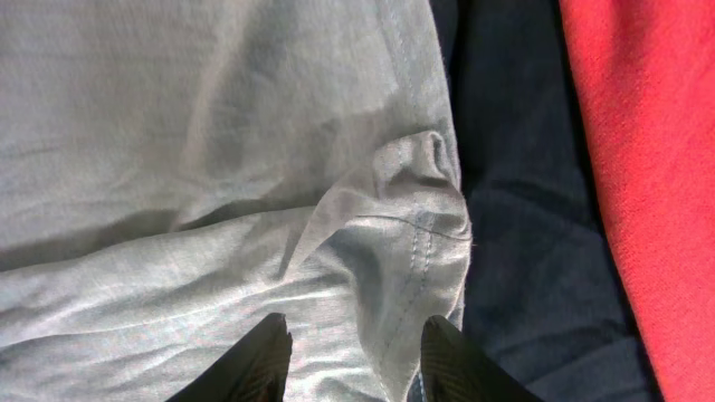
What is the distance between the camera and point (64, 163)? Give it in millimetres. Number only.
168
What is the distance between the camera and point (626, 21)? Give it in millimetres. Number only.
103
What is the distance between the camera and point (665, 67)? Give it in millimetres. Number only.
102
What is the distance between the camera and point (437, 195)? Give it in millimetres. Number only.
120
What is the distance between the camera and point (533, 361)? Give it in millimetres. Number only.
122
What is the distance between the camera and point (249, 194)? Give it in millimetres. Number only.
159
